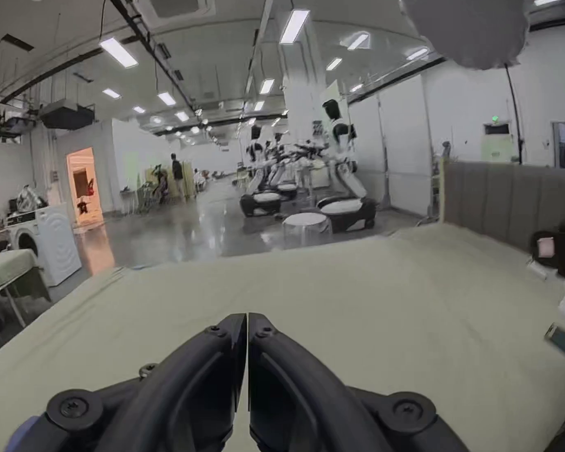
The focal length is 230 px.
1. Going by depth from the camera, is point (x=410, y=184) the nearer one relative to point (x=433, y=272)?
nope
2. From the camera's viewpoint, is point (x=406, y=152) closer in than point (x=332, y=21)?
yep
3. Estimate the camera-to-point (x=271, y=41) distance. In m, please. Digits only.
5.7
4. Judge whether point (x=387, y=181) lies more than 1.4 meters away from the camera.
yep
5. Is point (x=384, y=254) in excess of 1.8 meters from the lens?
nope
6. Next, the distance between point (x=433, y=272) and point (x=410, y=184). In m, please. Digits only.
2.6
